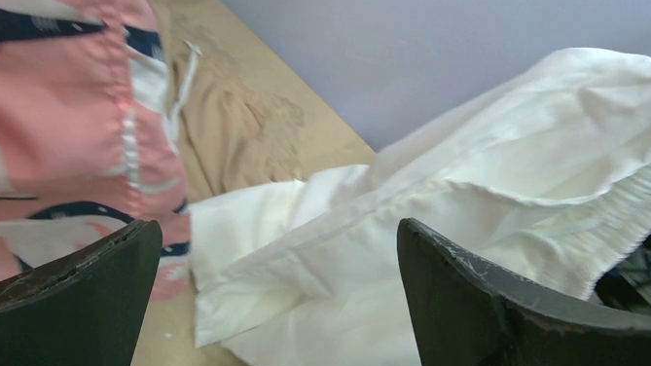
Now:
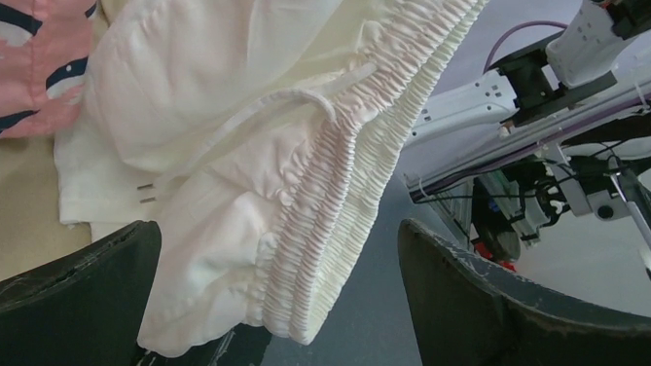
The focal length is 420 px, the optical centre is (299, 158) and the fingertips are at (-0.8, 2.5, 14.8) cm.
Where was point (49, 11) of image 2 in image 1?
[140, 211]
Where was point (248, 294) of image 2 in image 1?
out of view
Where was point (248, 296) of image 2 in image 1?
out of view
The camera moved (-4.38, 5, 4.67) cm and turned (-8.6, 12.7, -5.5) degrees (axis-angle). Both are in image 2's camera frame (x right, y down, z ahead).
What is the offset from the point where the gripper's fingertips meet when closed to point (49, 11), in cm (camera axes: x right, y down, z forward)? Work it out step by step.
Same point in image 1: (140, 211)
Lens distortion: small
Corrected for the turn = (140, 211) rotated by (8.6, -12.7, 5.5) degrees = (21, 128)
Parallax in y = 128 − 11 = 117 px
Pixels from centre = 128 − 158 = -30 px
Depth = (focal length × move down − pixels from centre × move ahead) / parallax = (420 × 5 − (-30) × 4.67) / 117 = (2100 − (-140.1)) / 117 = 2240.1 / 117 = 19.1 cm
Right of the camera ≈ -11.5 cm
Down from the camera ≈ -6.8 cm
From the fingertips = (right, down, depth) − fingertips = (-11.5, -6.8, 19.1) − (-0.8, 2.5, 14.8) = (-10.7, -9.3, 4.3) cm
Between the fingers? no
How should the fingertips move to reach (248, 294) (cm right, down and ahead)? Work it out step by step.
Same point in image 1: out of view, so can't triangulate
Depth by eye ≈ 22.8 cm
Right of the camera = (x − centre x) × depth / focal length = (248 − 299) × 22.8 / 420 = -2.8 cm
Down from the camera = (y − centre y) × depth / focal length = (294 − 158) × 22.8 / 420 = 7.4 cm
From the fingertips = (right, down, depth) − fingertips = (-2.8, 7.4, 22.8) − (-0.8, 2.5, 14.8) = (-2.0, 4.9, 8.0) cm
Between the fingers? no
